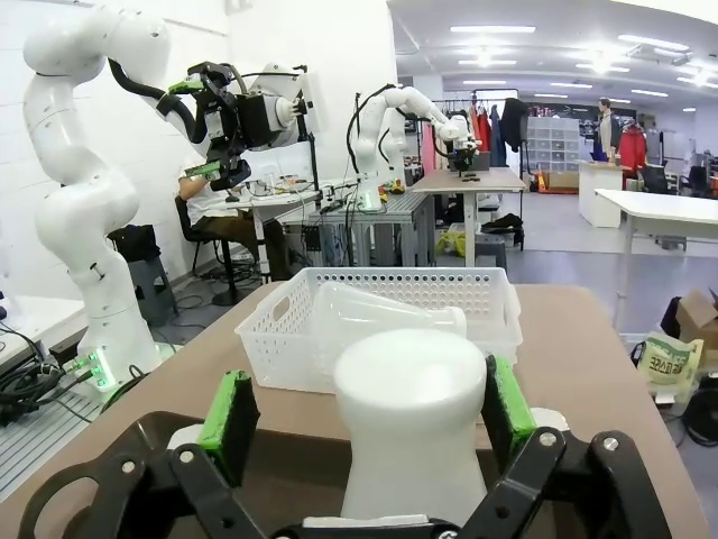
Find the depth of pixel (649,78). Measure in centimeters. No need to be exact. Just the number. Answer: 454
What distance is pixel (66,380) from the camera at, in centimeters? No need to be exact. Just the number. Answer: 65
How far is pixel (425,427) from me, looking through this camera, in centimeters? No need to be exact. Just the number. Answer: 11
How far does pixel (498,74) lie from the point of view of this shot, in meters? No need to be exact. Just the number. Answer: 5.50
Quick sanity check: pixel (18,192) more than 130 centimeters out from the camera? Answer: Yes.
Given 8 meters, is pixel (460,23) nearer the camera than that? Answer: Yes.
